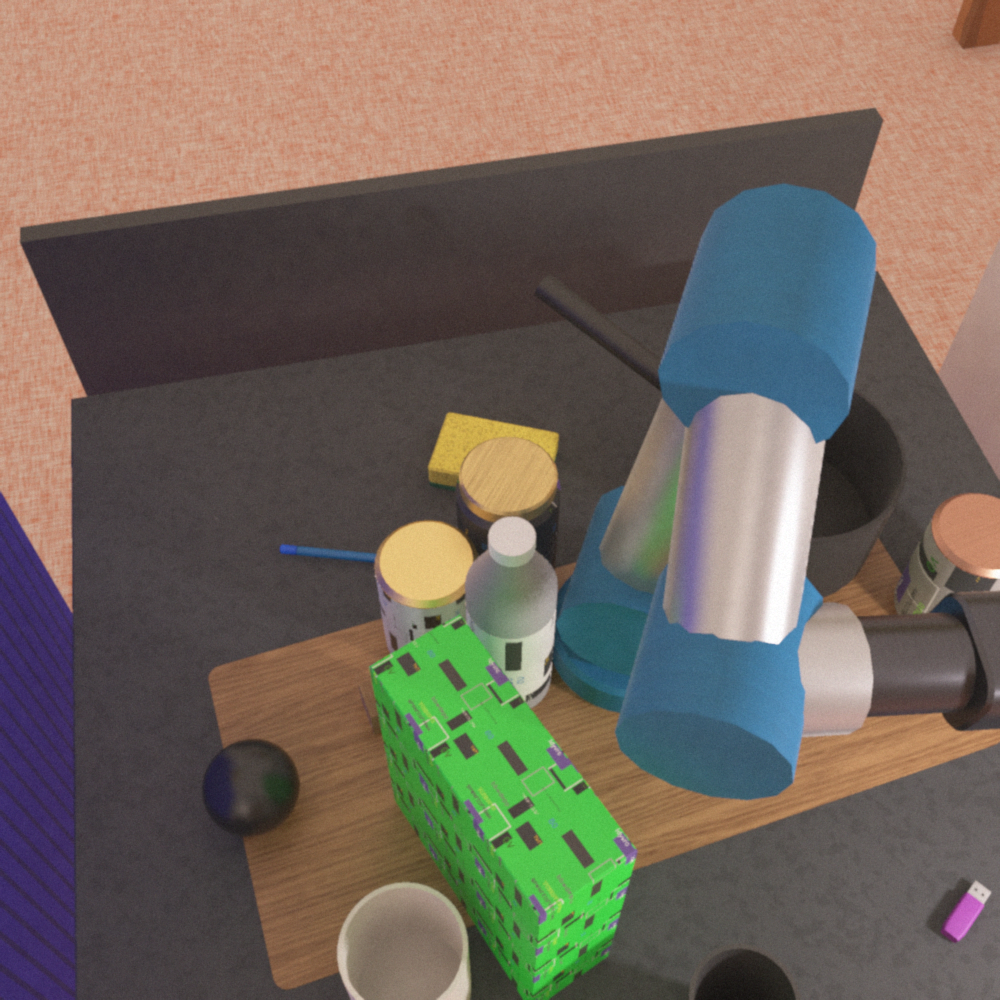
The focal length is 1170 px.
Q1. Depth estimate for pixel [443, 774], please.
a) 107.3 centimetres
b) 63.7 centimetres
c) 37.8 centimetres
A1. b) 63.7 centimetres

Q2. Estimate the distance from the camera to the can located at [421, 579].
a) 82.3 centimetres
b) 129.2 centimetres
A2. a) 82.3 centimetres

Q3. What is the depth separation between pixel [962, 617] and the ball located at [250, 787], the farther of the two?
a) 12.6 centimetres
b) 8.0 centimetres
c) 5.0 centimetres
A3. a) 12.6 centimetres

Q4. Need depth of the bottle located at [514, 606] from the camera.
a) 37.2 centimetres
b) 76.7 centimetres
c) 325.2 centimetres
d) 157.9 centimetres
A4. b) 76.7 centimetres

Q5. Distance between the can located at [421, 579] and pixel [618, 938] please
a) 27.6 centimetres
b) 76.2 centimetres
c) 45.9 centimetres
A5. a) 27.6 centimetres

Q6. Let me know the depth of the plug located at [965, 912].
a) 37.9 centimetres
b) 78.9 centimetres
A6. b) 78.9 centimetres

